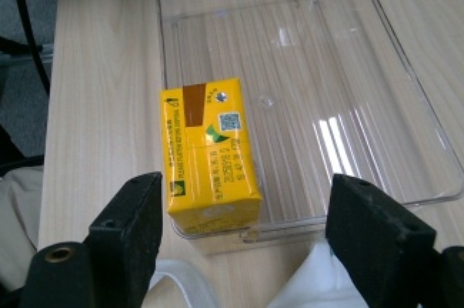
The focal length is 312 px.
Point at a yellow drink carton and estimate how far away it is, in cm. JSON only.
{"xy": [210, 153], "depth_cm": 13.7}
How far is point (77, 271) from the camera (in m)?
0.06
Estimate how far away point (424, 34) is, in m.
0.30
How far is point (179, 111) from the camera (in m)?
0.15
